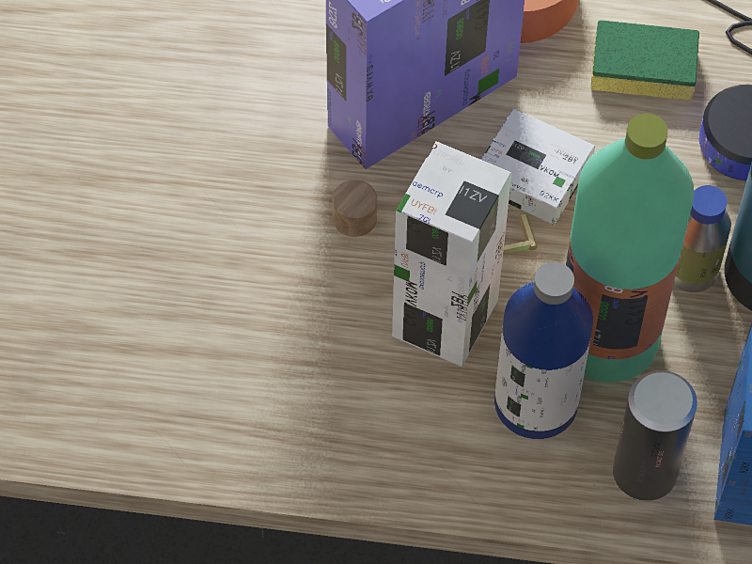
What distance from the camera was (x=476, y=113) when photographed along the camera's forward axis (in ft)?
6.829

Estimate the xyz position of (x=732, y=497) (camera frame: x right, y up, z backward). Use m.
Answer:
(0.283, -0.171, -1.842)

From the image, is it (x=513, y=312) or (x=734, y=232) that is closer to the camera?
(x=513, y=312)

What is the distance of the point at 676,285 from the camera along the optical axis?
199.0cm

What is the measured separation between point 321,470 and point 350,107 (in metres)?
0.320

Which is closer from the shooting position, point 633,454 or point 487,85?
point 633,454

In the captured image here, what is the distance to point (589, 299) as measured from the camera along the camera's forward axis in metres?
1.843

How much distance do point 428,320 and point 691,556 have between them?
286 millimetres

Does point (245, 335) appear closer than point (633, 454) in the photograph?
No

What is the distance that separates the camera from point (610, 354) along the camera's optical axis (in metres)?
1.903

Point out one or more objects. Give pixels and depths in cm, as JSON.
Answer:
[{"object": "sponge", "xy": [645, 60], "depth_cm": 207.7}]

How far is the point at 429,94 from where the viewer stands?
2.020 m

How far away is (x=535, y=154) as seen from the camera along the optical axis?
6.645ft

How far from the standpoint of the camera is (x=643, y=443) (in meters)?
1.802

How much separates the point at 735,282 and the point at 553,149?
19.8cm

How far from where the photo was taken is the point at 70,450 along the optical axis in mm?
1908

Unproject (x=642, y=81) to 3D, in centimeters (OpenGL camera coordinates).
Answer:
(23.8, 17.9, -207.4)

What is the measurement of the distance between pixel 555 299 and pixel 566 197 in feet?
0.899
